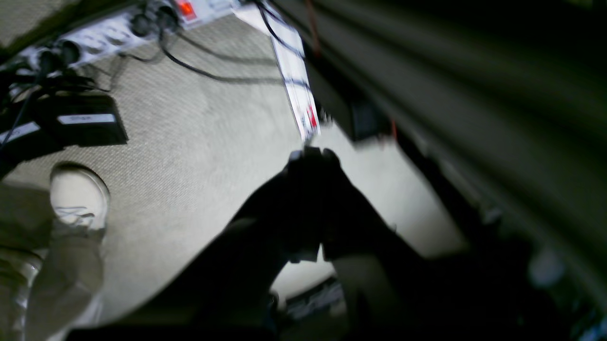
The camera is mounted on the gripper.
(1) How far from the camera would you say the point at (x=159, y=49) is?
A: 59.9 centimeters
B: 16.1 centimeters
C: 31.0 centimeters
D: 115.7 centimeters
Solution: A
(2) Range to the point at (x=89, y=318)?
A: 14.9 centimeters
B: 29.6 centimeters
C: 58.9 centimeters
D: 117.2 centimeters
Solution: C
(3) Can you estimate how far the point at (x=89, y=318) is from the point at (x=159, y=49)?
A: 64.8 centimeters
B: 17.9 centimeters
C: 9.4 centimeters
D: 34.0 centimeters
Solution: A
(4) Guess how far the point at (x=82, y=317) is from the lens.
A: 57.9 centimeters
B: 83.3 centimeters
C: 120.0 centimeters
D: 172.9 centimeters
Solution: A
